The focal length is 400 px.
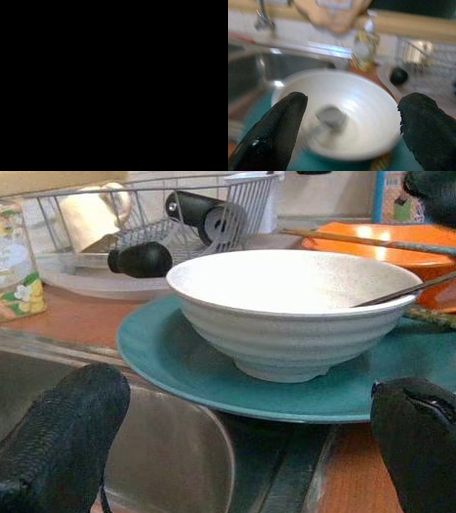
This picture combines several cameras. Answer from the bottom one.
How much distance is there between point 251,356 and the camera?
229 millimetres

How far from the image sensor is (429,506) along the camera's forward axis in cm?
7.5

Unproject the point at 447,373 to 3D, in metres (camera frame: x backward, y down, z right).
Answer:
(-0.228, 0.018, 0.124)

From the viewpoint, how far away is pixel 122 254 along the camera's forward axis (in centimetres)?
45.4

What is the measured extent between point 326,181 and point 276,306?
545mm

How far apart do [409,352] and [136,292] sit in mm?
287

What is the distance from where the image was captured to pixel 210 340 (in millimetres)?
236

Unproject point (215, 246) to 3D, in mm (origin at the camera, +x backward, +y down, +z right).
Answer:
(-562, -133, -18)

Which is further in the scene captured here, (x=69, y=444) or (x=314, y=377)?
(x=314, y=377)

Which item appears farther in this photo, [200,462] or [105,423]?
[200,462]

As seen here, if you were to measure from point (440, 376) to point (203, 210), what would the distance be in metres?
0.487

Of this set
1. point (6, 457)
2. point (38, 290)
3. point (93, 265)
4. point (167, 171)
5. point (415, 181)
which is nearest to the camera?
point (6, 457)

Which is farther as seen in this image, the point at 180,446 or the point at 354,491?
the point at 180,446

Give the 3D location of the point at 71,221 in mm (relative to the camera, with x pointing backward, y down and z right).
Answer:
(-525, -161, -209)

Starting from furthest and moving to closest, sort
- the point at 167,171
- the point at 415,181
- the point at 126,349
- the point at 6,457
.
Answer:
1. the point at 167,171
2. the point at 126,349
3. the point at 415,181
4. the point at 6,457

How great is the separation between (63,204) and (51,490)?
0.541 metres

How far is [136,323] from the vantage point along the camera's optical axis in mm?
285

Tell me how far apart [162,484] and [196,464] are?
0.219ft

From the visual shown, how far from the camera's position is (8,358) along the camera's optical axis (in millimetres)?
346

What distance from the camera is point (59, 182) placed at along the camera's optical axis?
608 millimetres

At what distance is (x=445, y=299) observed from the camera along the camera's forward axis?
13.86 inches

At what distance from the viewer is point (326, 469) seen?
198mm

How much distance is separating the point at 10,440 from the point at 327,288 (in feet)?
0.937
